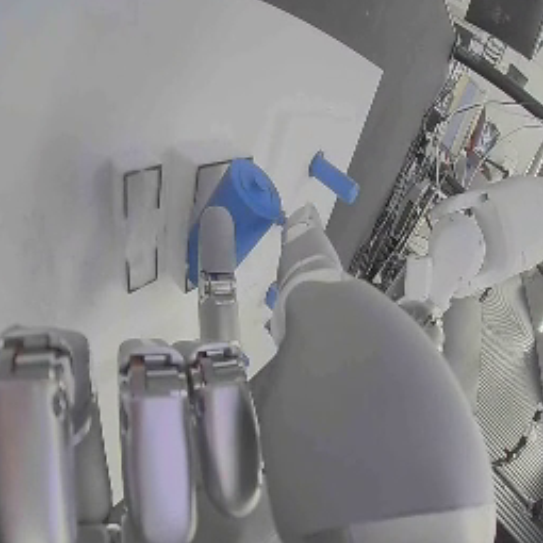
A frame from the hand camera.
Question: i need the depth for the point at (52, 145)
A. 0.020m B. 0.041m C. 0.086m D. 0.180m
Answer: C

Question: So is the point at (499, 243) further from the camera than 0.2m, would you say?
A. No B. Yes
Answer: B

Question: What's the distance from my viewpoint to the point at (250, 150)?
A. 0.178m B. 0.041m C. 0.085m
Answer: A

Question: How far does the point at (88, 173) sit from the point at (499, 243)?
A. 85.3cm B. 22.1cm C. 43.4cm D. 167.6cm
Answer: C

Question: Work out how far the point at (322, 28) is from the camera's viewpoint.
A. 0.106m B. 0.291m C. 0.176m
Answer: C

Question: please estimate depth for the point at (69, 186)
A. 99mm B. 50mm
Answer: A

